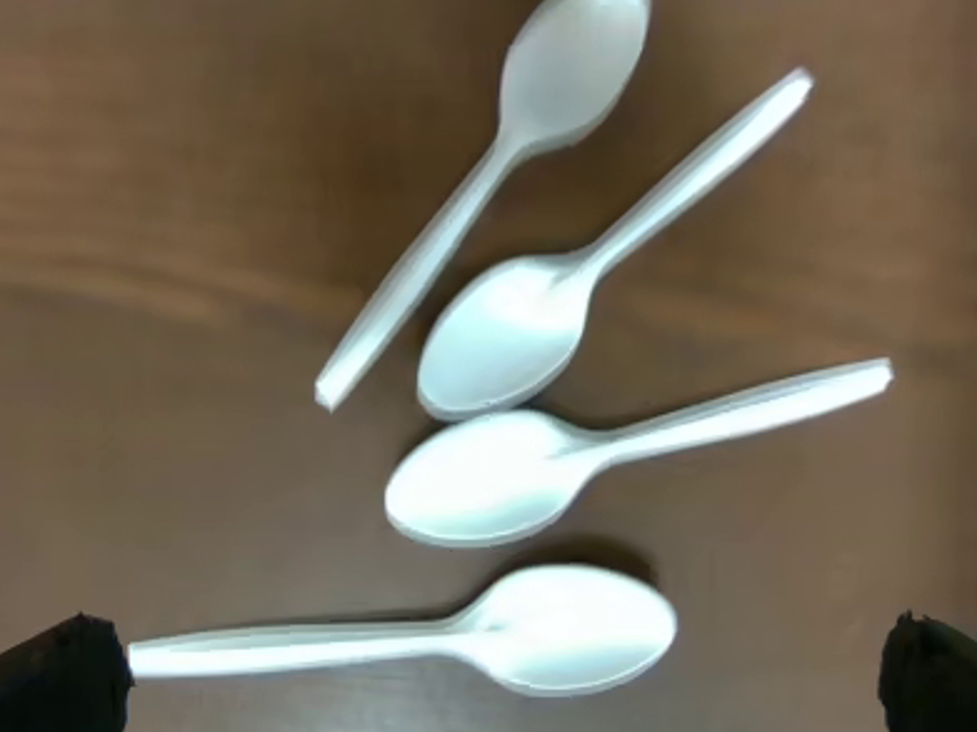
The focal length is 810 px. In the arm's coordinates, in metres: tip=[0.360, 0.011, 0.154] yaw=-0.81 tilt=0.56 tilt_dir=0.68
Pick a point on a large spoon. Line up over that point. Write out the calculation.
Large spoon: pixel (498, 473)
Going straight down, the gripper lands at: (467, 537)
Error right in the picture ≈ 0.009 m
Error up in the picture ≈ 0.020 m
Picture right, in the arm's axes = (cos(yaw), sin(yaw)) = (cos(-0.81), sin(-0.81)) = (0.689, -0.724)
Picture up, in the arm's axes = (-sin(yaw), cos(yaw)) = (0.724, 0.689)
Move = error right × picture right + error up × picture up = 0.009 × (0.689, -0.724) + 0.020 × (0.724, 0.689) = (0.021, 0.007) m
Target = tip + move = (0.360, 0.011) + (0.021, 0.007) = (0.381, 0.018) m
Length of the move = √(0.021² + 0.007²) = 0.022 m
Lined up to begin with (within 0.02 m)? 0.022 ≥ 0.02, so no
